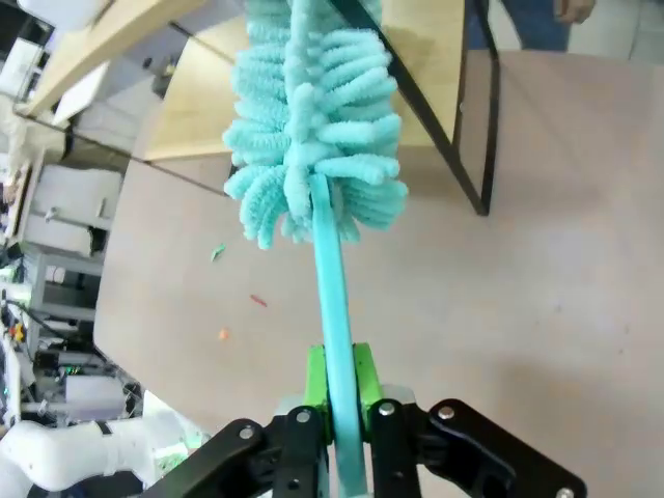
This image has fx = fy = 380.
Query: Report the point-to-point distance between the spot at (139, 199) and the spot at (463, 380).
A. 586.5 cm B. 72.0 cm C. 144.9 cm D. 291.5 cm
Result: B. 72.0 cm
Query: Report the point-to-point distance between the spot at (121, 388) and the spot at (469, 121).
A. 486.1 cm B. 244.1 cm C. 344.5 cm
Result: B. 244.1 cm
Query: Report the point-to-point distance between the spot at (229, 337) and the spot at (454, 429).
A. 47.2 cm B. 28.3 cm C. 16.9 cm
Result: A. 47.2 cm
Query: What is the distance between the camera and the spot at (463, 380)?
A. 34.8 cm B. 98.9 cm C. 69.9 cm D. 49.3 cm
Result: A. 34.8 cm
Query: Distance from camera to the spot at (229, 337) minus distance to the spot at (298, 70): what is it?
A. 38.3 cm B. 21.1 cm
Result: A. 38.3 cm
